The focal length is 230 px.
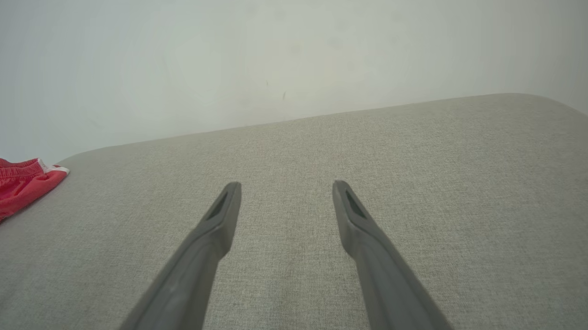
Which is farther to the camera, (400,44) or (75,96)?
(75,96)

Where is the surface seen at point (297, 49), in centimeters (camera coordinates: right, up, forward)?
(0.9, 24.8, 50.9)

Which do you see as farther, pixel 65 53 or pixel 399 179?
pixel 65 53

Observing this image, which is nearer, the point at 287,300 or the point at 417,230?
the point at 287,300

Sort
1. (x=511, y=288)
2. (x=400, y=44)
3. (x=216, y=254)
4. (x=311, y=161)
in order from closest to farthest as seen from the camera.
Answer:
(x=216, y=254), (x=511, y=288), (x=311, y=161), (x=400, y=44)

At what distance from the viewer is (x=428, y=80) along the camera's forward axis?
507 mm

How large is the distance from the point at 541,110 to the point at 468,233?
28.7 centimetres

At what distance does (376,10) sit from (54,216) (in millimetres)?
641

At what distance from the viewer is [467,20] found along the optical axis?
442mm

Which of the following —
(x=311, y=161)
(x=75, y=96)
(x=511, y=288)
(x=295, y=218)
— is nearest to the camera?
(x=511, y=288)

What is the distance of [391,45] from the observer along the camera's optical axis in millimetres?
482

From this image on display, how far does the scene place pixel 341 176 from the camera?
10.10 inches

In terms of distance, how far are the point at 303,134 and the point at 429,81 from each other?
1.129ft

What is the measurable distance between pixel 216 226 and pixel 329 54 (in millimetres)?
508

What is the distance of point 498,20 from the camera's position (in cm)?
43.3

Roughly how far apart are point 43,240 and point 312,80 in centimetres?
53.8

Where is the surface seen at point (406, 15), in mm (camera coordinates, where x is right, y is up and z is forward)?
(217, 289, 452)

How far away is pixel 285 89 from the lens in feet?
1.828

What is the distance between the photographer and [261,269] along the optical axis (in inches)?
7.32

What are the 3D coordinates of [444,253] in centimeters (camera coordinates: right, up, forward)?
(11.5, -6.7, 16.6)

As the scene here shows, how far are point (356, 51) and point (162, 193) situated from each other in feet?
1.499

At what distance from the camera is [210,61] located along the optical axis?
1.780ft

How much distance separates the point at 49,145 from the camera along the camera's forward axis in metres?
0.742
